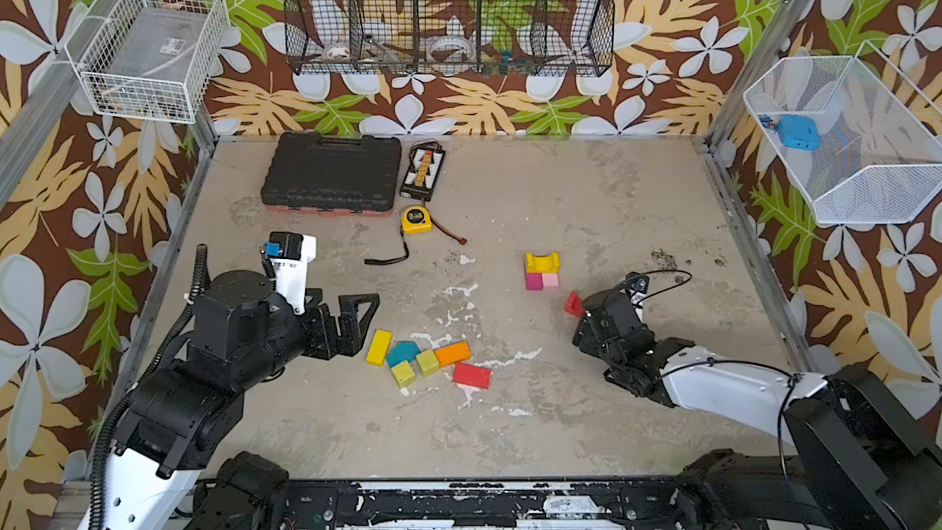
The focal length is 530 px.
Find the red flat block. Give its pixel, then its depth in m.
(463, 374), 0.888 m
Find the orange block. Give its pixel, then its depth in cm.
(460, 351), 90.6 cm
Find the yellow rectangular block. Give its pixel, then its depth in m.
(381, 345), 0.906 m
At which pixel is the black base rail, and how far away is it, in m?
(628, 513), 0.753 m
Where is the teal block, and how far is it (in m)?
(403, 351), 0.882 m
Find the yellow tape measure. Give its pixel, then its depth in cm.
(418, 220), 105.5 cm
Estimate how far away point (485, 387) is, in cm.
87.5
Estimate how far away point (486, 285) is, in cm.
99.1
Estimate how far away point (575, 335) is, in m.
0.867
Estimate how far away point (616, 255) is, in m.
1.038
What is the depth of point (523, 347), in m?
0.919
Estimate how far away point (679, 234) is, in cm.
107.0
